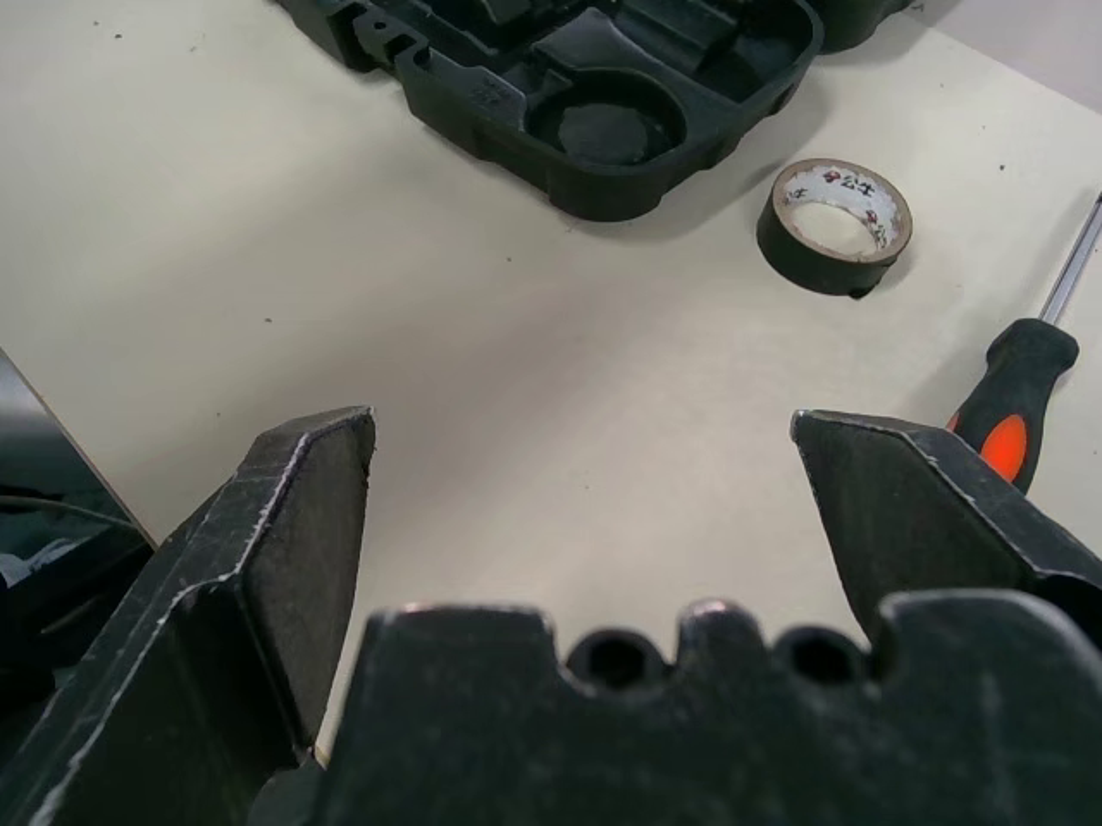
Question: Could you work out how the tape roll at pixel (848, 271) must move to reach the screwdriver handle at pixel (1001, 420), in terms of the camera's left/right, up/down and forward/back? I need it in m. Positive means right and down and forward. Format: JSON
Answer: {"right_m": 0.033, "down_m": 0.051, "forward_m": -0.029}

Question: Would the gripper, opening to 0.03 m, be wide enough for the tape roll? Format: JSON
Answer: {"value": false}

